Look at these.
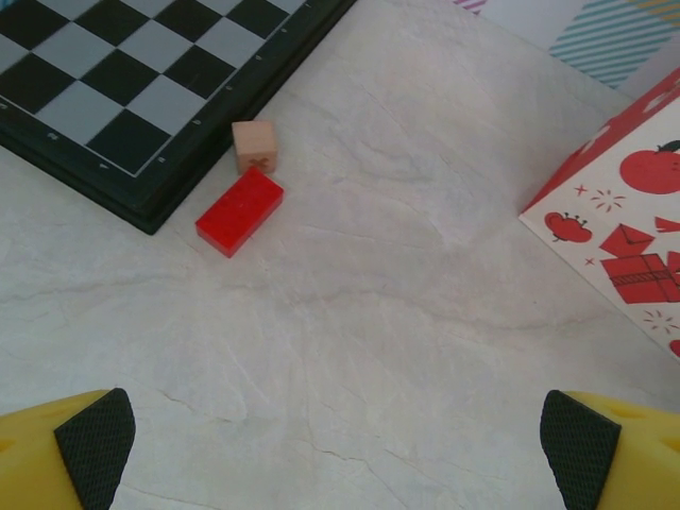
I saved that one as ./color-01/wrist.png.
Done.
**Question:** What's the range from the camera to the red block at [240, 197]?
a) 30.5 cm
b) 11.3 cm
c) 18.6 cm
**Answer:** a)

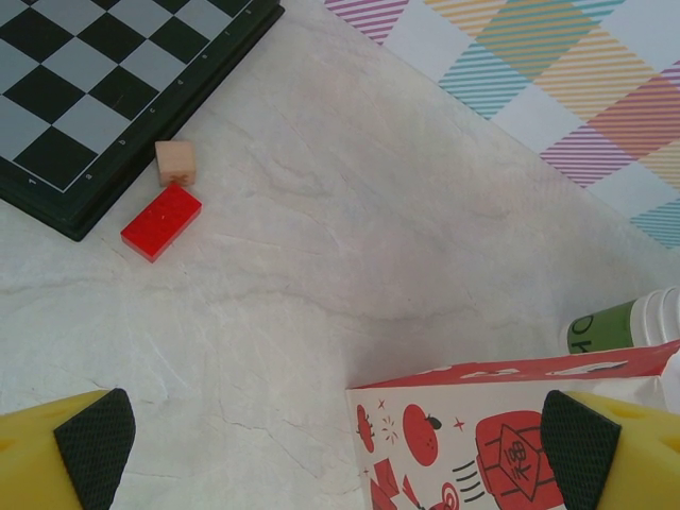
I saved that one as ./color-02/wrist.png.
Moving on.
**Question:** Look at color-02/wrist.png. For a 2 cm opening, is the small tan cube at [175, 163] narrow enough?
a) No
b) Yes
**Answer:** a)

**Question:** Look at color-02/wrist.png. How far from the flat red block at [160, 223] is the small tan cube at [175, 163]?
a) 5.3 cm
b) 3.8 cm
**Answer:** a)

